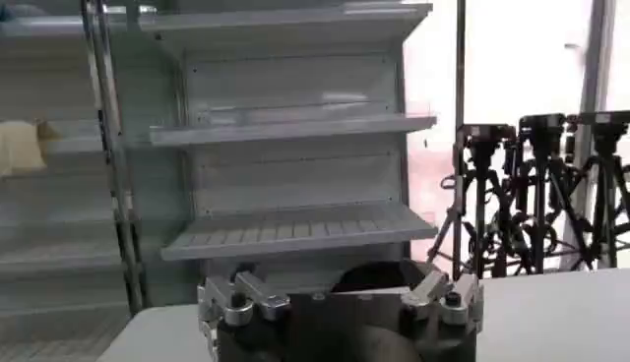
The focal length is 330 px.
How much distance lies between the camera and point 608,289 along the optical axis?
54.9 centimetres

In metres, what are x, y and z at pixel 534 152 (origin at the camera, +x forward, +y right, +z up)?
(1.289, 0.872, 0.129)

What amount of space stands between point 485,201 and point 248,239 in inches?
34.14

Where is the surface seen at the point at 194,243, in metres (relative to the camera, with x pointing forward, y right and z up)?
(1.074, -0.402, -0.193)

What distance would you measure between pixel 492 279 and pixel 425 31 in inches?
48.08

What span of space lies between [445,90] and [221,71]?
99.2cm

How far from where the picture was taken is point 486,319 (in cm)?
48.5

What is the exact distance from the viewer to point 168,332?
1.645ft

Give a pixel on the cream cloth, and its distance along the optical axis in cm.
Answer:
[20, 148], 94.2 cm

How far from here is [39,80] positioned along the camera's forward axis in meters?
1.25

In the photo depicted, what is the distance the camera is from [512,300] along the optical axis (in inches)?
20.94

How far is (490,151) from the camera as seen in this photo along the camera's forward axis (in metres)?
1.19

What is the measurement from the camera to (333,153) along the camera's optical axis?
1.38 m

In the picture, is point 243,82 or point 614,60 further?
point 614,60

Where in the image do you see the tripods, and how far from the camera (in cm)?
(536, 186), 125.8 cm

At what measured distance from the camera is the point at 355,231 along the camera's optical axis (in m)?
1.09

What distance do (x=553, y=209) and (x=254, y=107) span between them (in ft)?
4.51

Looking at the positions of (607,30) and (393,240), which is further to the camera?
(607,30)

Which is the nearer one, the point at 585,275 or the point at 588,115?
the point at 585,275
